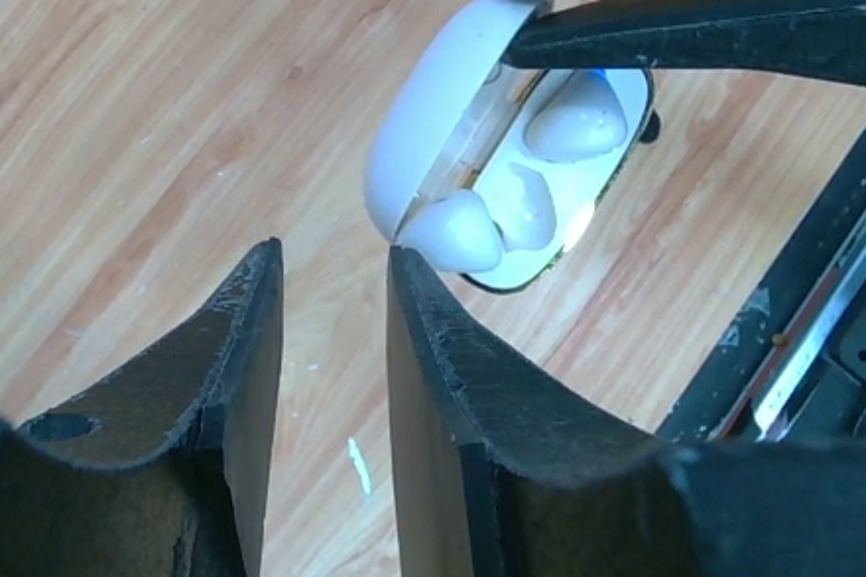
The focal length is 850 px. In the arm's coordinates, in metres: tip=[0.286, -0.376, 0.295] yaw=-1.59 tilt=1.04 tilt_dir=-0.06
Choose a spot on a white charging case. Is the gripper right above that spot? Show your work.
White charging case: pixel (451, 146)
Spot straight below the gripper: (293, 281)
Error right in the image ≈ 0.020 m
Error up in the image ≈ 0.020 m
Image right, in the arm's axes = (cos(yaw), sin(yaw)) = (cos(-1.59), sin(-1.59)) = (-0.019, -1.000)
Image up, in the arm's axes = (-sin(yaw), cos(yaw)) = (1.000, -0.019)
Move = error right × image right + error up × image up = 0.020 × (-0.019, -1.000) + 0.020 × (1.000, -0.019) = (0.020, -0.020) m
New position = tip + move = (0.286, -0.376) + (0.020, -0.020) = (0.306, -0.396) m
Length of the move = √(0.020² + (-0.020)²) = 0.028 m
Lined up (within 0.02 m)? 0.028 ≥ 0.02, so no
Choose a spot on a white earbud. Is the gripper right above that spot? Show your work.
White earbud: pixel (579, 127)
Spot straight below the gripper: (293, 281)
Error right in the image ≈ 0.044 m
Error up in the image ≈ 0.025 m
Image right, in the arm's axes = (cos(yaw), sin(yaw)) = (cos(-1.59), sin(-1.59)) = (-0.019, -1.000)
Image up, in the arm's axes = (-sin(yaw), cos(yaw)) = (1.000, -0.019)
Move = error right × image right + error up × image up = 0.044 × (-0.019, -1.000) + 0.025 × (1.000, -0.019) = (0.024, -0.044) m
New position = tip + move = (0.286, -0.376) + (0.024, -0.044) = (0.310, -0.420) m
Length of the move = √(0.024² + (-0.044)²) = 0.050 m
Lined up (within 0.02 m)? 0.050 ≥ 0.02, so no
